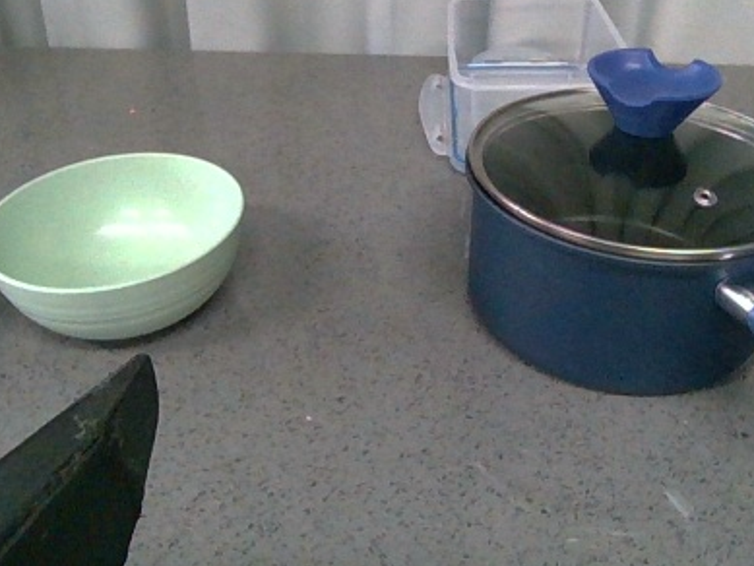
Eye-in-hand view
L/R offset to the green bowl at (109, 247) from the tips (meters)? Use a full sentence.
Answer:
The lateral shift required before the jaws line up with the green bowl at (109, 247) is 0.179 meters left.
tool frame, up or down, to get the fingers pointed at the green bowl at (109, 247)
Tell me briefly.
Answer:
It's down in the gripper's frame.
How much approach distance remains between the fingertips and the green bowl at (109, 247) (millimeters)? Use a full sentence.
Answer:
Moving straight along its axis, the tool tip reaches the level of the green bowl at (109, 247) after 306 millimeters.
